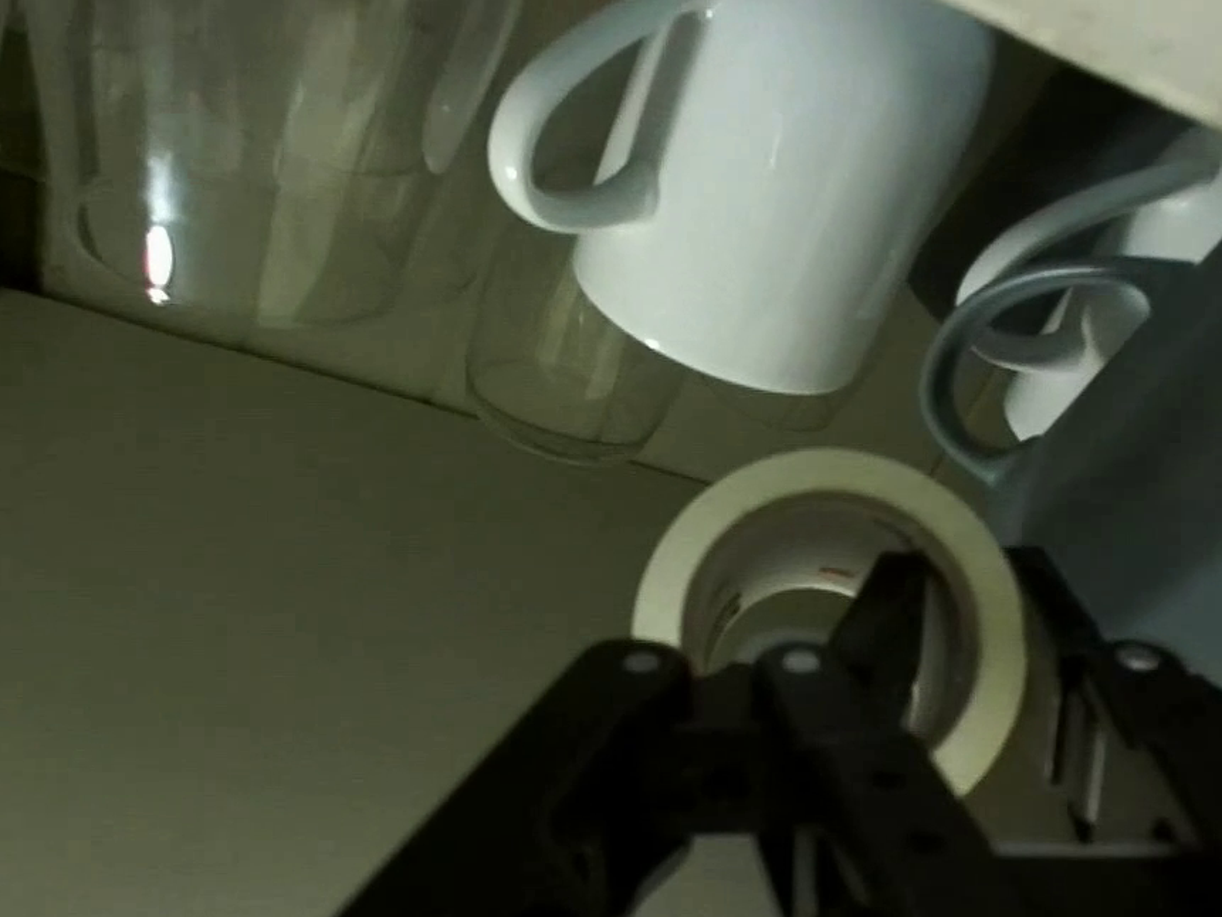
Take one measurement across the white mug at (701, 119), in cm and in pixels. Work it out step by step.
Physical size ~ 9.6 cm
Endpoints: (560, 39), (921, 246)
Apparent size = sqrt((921 - 560)**2 + (246 - 39)**2) = 416 px
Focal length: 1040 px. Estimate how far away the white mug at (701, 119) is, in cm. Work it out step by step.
Distance = focal length * physical size / apparent size = 1040 * 9.6 / 416 = 24.0 cm
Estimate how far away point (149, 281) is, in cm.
20.3
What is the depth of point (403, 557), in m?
0.39
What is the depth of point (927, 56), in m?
0.22
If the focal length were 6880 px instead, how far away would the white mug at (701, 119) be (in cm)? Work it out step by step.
Distance = focal length * physical size / apparent size = 6880 * 9.6 / 416 = 158.8 cm
